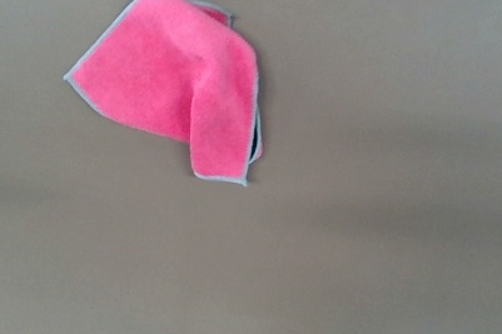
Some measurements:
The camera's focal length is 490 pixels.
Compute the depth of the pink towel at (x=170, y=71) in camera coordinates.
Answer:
Looks like 53.0 cm.
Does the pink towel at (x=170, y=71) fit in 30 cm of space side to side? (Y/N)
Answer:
Y
